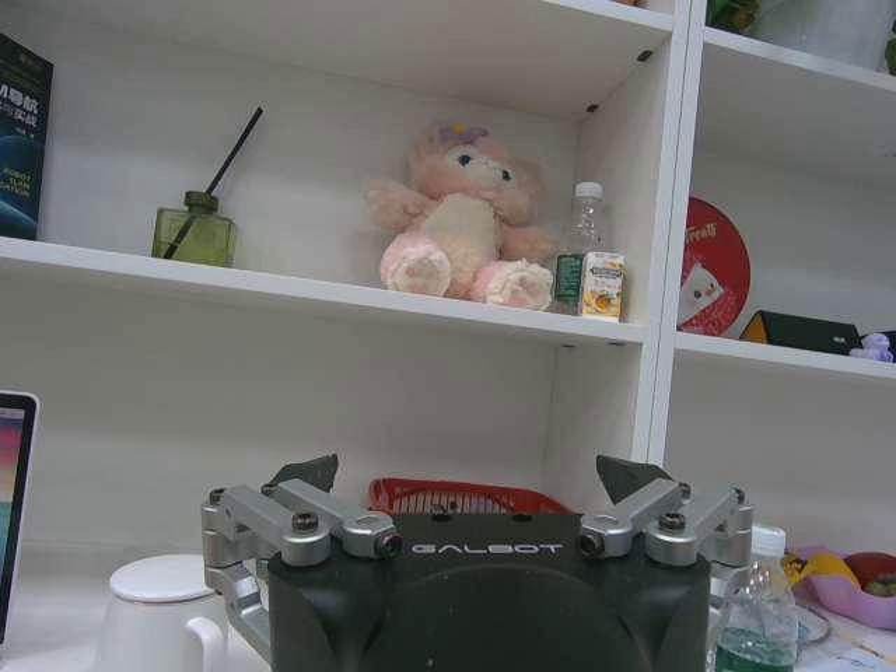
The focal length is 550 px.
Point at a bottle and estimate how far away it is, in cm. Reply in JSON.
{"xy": [758, 640], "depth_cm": 41.5}
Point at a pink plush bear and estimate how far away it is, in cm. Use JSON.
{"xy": [468, 244], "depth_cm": 65.4}
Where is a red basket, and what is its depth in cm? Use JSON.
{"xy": [443, 490], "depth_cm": 76.1}
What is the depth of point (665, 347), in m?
0.586
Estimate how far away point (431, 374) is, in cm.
77.7
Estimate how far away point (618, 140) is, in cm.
69.8
